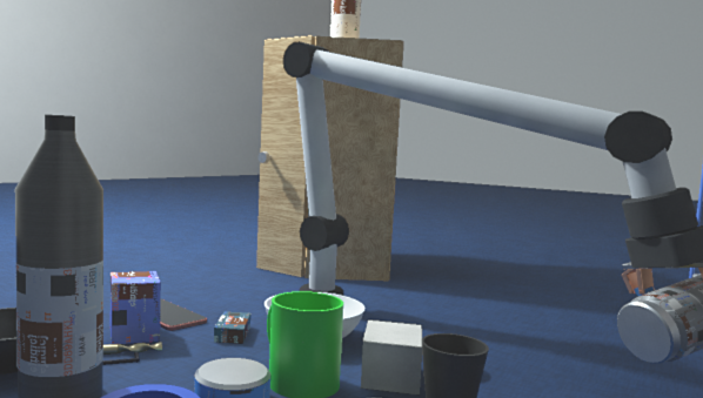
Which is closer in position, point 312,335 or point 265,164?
point 312,335

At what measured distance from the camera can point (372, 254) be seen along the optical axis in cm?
128.2

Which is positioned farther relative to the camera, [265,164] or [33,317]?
[265,164]

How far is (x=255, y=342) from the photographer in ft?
2.775

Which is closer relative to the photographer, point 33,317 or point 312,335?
point 33,317

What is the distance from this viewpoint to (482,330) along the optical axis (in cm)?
97.8

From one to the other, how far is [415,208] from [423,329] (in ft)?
6.311

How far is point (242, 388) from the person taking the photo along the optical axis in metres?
0.611

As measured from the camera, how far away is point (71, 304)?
58.4 centimetres

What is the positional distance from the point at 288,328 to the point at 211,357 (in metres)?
0.175

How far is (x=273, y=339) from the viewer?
68.2 centimetres

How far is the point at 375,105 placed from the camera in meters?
1.251

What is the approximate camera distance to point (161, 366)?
730 mm

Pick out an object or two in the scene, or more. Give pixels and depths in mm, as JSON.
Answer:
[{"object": "box", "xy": [232, 328], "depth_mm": 832}]

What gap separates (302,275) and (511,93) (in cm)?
63.5

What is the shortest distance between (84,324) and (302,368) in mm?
244

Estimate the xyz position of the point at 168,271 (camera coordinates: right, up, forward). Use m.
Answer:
(-0.399, -0.159, 1.250)

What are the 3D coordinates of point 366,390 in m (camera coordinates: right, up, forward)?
(0.017, -0.231, 0.706)
